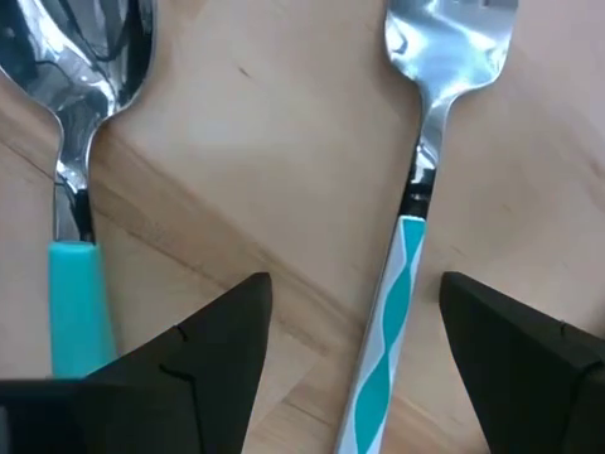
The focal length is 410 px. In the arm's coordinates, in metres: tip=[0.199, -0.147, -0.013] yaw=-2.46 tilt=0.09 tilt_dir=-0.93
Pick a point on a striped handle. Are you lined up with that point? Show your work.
Striped handle: at (410, 254)
Spot straight below the gripper: (366, 296)
Offset right in the picture ≈ 0.010 m
Offset up in the picture ≈ 0.014 m
Picture right, in the arm's axes = (cos(yaw), sin(yaw)) = (cos(-2.46), sin(-2.46)) = (-0.777, -0.630)
Picture up, in the arm's axes = (-sin(yaw), cos(yaw)) = (0.630, -0.777)
Move = offset right * picture right + offset up * picture up = 0.010 * (-0.777, -0.630) + 0.014 * (0.630, -0.777) = (0.001, -0.017) m
New position = tip + move = (0.199, -0.147) + (0.001, -0.017) = (0.200, -0.164) m
Distance to move = sqrt(0.001^2 + (-0.017)^2) = 0.017 m
Lined up (within 0.02 m)? 0.017 < 0.02, so yes
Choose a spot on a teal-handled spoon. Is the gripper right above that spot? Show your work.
Teal-handled spoon: at (77, 151)
Spot straight below the gripper: (366, 296)
Offset right in the picture ≈ -0.067 m
Offset up in the picture ≈ 0.039 m
Picture right, in the arm's axes = (cos(yaw), sin(yaw)) = (cos(-2.46), sin(-2.46)) = (-0.777, -0.630)
Picture up, in the arm's axes = (-sin(yaw), cos(yaw)) = (0.630, -0.777)
Move = offset right * picture right + offset up * picture up = -0.067 * (-0.777, -0.630) + 0.039 * (0.630, -0.777) = (0.077, 0.012) m
New position = tip + move = (0.199, -0.147) + (0.077, 0.012) = (0.276, -0.135) m
Distance to move = sqrt(0.077^2 + 0.012^2) = 0.078 m
Lined up (within 0.02 m)? 0.078 >= 0.02, so no
